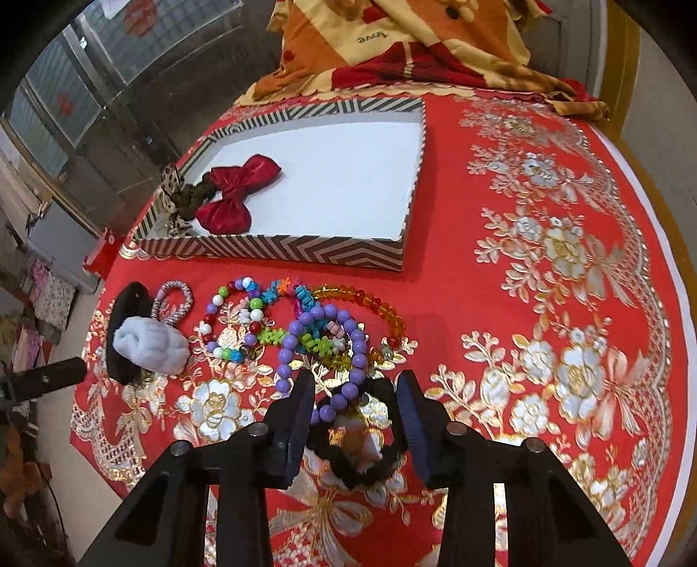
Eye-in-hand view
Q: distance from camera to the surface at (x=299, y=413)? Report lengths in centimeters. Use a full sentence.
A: The distance from the camera to the surface at (x=299, y=413) is 9.0 centimeters.
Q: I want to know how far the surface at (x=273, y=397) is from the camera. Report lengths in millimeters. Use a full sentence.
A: The surface at (x=273, y=397) sits 172 millimeters from the camera.
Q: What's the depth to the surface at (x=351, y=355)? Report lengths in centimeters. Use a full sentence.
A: From where the picture was taken, the surface at (x=351, y=355) is about 16.9 centimeters away.
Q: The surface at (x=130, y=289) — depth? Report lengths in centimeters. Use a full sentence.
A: The range from the camera to the surface at (x=130, y=289) is 20.4 centimeters.
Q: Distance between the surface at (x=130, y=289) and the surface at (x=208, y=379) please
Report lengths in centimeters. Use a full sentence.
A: The distance separating the surface at (x=130, y=289) and the surface at (x=208, y=379) is roughly 13.5 centimeters.
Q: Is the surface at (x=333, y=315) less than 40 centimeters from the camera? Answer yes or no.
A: Yes.
